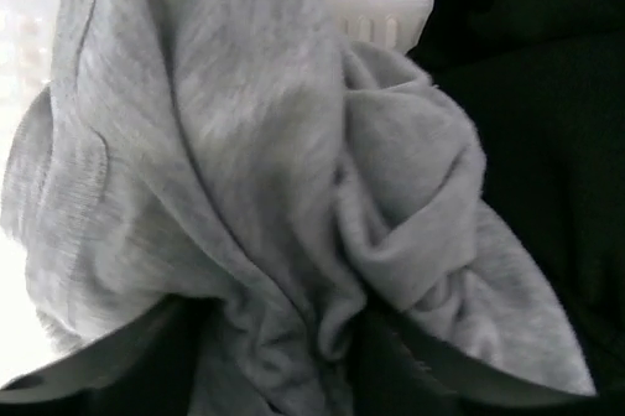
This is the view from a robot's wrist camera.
Query: Suppose the image is mirrored so that its left and right trade places. Is the grey garment at (214, 149) then on the right or left side?
Result: Right.
Query: If this photo were rotated a quarter turn anticlockwise, which part would the grey garment at (214, 149) end up in, bottom or top?
Result: Bottom.
